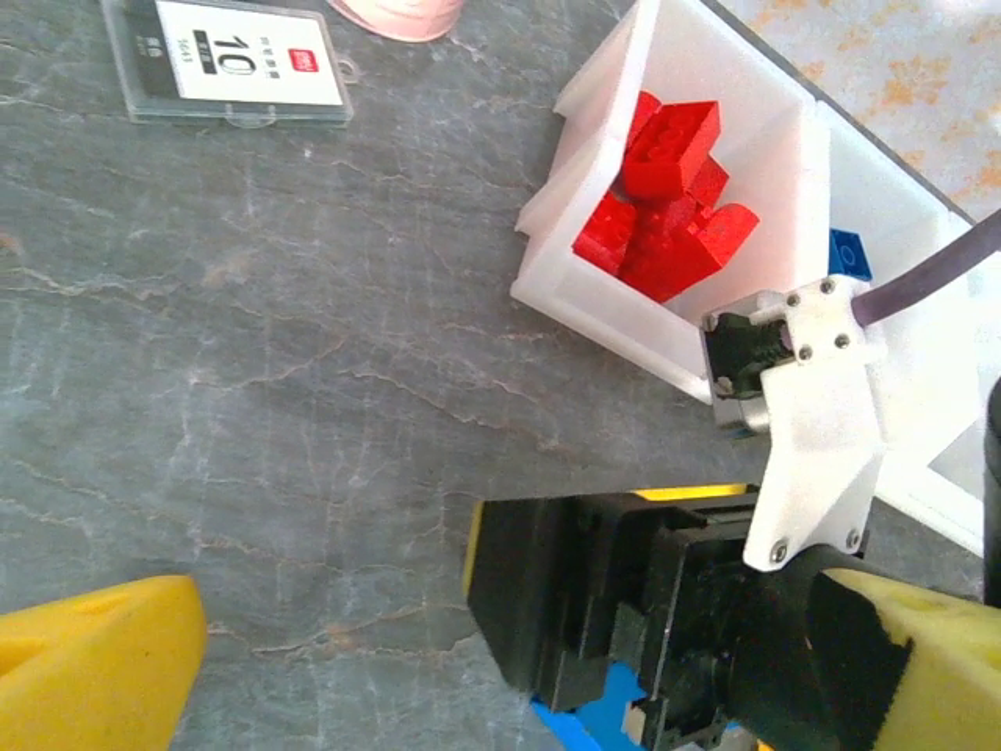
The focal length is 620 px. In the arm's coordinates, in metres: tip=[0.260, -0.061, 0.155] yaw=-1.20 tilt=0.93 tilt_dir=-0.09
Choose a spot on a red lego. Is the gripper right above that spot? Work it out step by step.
Red lego: at (668, 152)
Going straight down, the gripper lands at: (292, 604)
Offset right in the image: about 0.155 m
Offset up in the image: about 0.217 m
Image right, in the arm's axes = (cos(yaw), sin(yaw)) = (cos(-1.20), sin(-1.20)) = (0.362, -0.932)
Image up, in the arm's axes = (-sin(yaw), cos(yaw)) = (0.932, 0.362)
Move = offset right * image right + offset up * image up = 0.155 * (0.362, -0.932) + 0.217 * (0.932, 0.362) = (0.258, -0.066) m
New position = tip + move = (0.260, -0.061) + (0.258, -0.066) = (0.518, -0.127) m
Distance to move = sqrt(0.258^2 + (-0.066)^2) = 0.266 m
Lined up (within 0.02 m)? 0.266 >= 0.02, so no
